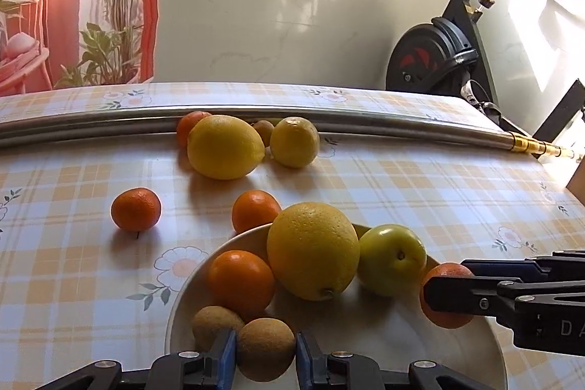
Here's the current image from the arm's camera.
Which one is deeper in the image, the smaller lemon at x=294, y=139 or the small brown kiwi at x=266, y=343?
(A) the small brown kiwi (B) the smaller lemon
B
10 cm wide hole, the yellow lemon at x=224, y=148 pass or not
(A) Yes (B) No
A
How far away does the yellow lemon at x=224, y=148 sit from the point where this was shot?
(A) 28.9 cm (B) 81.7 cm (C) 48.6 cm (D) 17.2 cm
A
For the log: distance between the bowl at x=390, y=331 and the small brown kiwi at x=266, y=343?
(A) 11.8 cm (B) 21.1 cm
A
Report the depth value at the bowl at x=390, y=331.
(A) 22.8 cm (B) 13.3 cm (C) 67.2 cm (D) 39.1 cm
A
